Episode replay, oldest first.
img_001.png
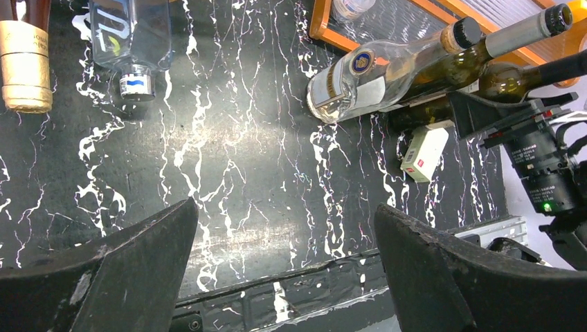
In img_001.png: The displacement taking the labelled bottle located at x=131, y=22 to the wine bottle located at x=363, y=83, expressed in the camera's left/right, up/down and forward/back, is 250 mm to the right, 35 mm down and 88 mm forward.
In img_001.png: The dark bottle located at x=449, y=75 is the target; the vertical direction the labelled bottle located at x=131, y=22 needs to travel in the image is down.
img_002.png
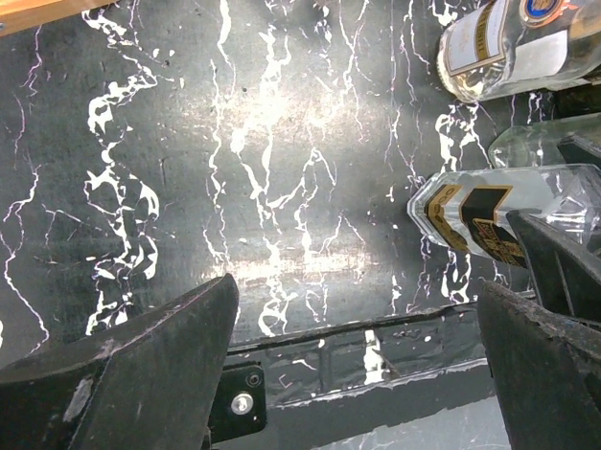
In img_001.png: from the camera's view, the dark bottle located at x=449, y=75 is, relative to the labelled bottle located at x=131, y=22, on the right.
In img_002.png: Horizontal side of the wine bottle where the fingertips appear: left
